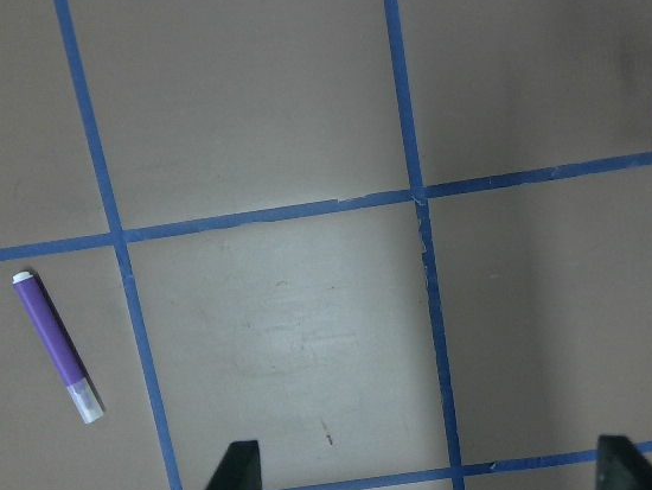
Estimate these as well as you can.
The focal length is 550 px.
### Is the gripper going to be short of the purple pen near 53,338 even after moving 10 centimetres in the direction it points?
Yes.

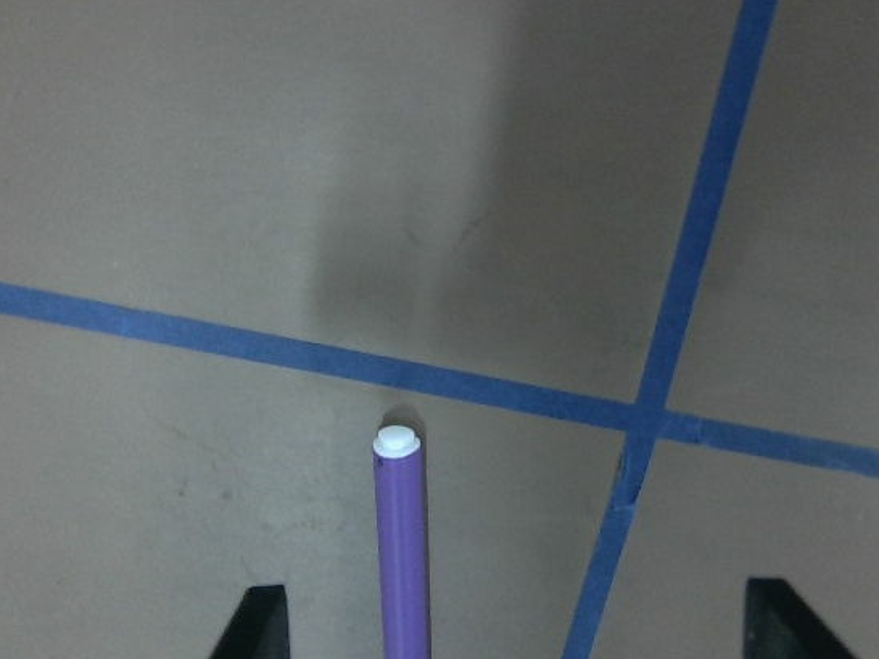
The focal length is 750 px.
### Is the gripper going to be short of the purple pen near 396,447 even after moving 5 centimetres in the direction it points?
Yes.

